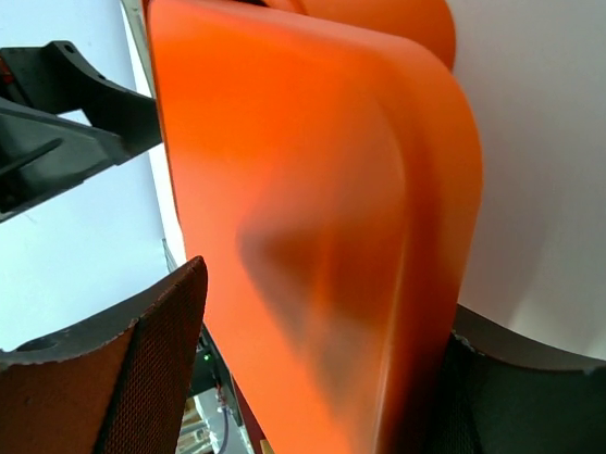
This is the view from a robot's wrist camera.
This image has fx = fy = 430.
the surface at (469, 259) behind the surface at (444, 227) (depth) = 3.3 in.
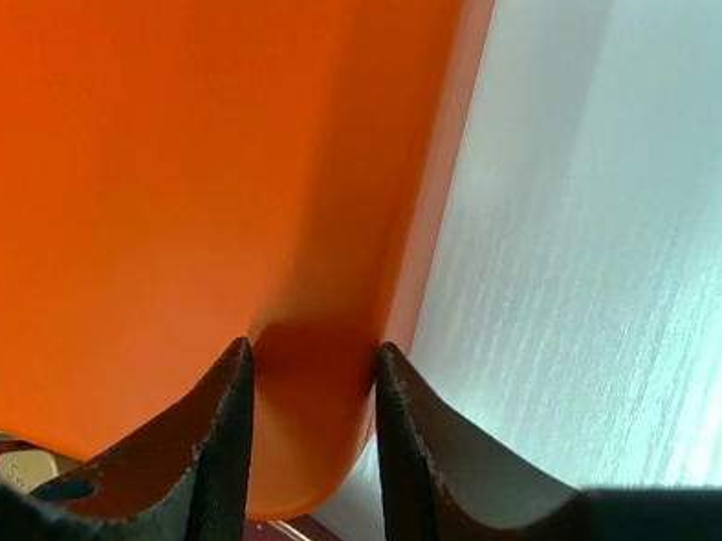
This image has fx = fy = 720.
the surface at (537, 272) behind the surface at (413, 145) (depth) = 2.4 in.
